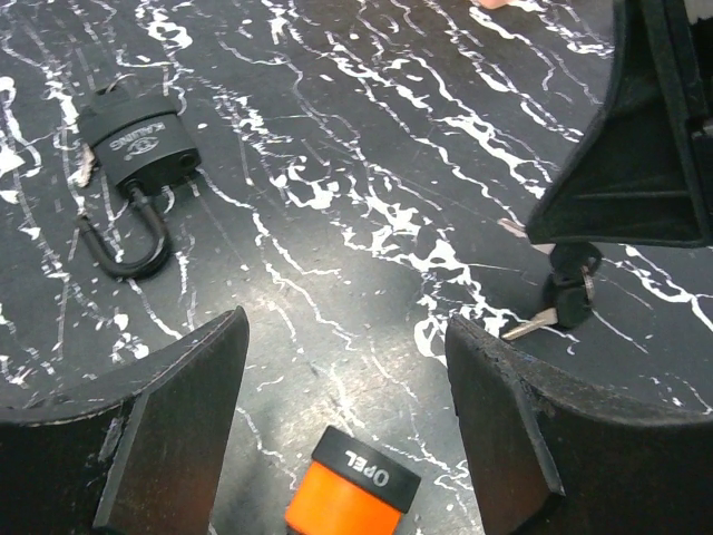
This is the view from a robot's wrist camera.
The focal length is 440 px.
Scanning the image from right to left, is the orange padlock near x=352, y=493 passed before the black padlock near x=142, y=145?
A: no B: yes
B

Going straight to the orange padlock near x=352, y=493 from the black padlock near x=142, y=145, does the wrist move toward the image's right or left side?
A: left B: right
B

